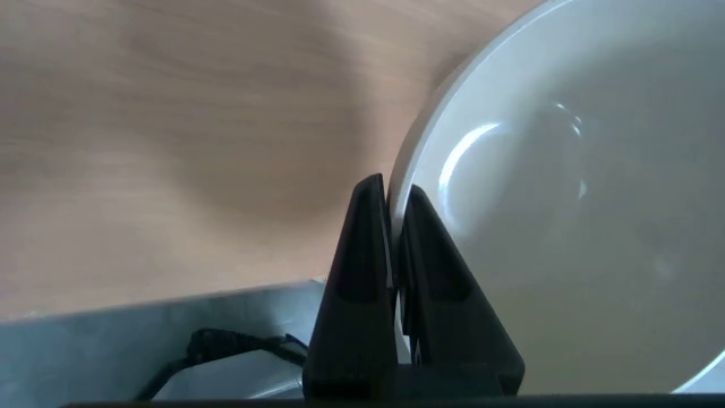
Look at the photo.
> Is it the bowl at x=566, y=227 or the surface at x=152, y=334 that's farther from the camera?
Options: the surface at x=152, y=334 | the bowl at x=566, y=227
the surface at x=152, y=334
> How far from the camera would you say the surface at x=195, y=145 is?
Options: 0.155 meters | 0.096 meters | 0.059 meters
0.155 meters
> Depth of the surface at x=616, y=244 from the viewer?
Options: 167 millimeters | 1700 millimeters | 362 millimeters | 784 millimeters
167 millimeters
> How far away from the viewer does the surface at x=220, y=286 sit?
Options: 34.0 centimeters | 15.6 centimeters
15.6 centimeters
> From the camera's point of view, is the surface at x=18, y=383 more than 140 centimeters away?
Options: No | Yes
No
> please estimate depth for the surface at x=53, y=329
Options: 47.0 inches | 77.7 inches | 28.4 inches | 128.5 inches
28.4 inches
